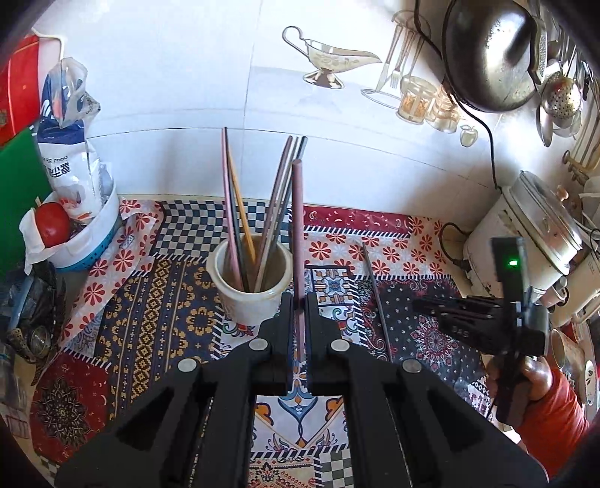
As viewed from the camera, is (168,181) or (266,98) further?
(168,181)

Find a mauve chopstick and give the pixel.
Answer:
[298,225]

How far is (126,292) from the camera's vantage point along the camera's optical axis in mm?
274

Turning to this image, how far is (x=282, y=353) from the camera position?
7.8 cm

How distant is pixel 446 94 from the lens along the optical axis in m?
0.255

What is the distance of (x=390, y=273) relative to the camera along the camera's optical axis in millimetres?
401

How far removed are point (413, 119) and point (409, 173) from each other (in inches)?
4.20

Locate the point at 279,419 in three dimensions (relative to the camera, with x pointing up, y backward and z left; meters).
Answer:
(-0.213, -0.216, 0.025)

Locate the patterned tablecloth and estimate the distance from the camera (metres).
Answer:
(150, 300), 0.277 metres

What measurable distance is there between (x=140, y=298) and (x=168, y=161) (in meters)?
0.221

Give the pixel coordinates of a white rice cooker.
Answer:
(528, 239)

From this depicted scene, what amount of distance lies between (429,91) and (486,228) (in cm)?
31.6

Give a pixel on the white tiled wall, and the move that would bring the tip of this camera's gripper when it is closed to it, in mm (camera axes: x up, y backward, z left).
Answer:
(169, 75), offset (261, -84, 179)

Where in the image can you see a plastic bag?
(69,143)

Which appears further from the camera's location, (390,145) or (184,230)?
(184,230)

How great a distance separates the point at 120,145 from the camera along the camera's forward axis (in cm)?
27.3

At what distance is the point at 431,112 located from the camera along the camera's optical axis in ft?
0.931

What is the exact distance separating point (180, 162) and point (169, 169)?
0.027 meters

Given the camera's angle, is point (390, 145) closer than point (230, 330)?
No

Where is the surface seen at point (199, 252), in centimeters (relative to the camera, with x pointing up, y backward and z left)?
(-1.7, -35.2, 16.5)

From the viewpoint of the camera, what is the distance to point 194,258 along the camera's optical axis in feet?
1.127

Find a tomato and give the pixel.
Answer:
[53,223]

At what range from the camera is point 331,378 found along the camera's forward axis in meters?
0.069
